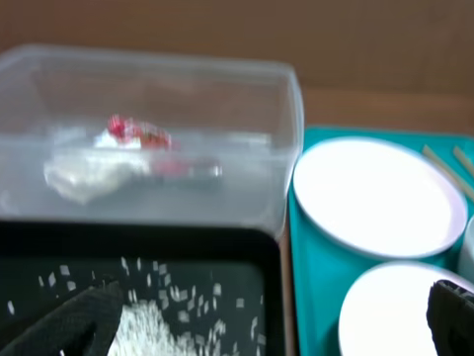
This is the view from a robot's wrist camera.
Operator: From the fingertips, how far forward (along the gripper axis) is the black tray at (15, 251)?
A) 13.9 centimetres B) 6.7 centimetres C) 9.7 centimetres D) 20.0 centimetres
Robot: A
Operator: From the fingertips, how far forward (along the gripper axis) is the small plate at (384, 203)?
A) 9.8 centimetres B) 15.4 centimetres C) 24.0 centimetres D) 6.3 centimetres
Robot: C
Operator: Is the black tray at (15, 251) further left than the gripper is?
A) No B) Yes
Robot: B
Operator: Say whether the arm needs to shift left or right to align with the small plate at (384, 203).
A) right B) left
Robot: A
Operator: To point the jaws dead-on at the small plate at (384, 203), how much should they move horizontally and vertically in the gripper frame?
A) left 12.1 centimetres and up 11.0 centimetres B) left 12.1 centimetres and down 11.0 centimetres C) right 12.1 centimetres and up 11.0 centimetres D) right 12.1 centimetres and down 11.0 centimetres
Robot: D
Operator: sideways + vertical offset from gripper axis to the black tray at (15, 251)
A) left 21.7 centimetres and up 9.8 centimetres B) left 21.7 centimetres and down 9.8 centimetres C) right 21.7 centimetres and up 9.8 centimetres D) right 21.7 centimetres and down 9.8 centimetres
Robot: B
